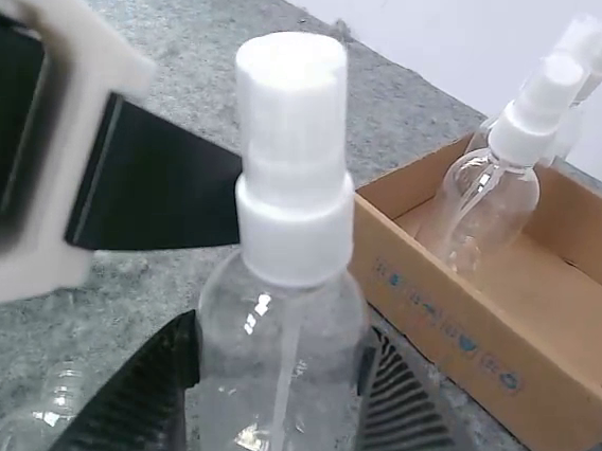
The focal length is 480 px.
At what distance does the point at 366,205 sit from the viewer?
0.259m

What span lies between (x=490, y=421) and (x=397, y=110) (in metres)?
0.297

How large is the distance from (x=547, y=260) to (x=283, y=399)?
0.916 ft

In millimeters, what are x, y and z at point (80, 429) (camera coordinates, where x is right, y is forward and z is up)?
(-37, 80, -34)

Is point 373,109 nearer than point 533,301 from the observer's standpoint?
No

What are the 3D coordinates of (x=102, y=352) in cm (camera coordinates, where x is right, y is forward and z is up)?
(-9.7, 23.3, -6.2)

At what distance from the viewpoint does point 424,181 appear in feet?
1.081

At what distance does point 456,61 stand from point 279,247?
1.511 feet

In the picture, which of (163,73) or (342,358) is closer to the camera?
(342,358)

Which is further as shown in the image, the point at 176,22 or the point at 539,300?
the point at 176,22

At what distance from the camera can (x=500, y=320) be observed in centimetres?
21.9

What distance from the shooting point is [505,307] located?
0.300 m

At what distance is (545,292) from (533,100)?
172 mm

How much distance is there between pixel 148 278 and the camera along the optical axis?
0.267 metres

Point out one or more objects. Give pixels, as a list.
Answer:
- clear bottle [276, 338]

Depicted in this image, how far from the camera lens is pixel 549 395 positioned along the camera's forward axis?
21.2 cm

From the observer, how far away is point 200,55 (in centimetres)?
47.9

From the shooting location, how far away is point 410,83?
0.508 m
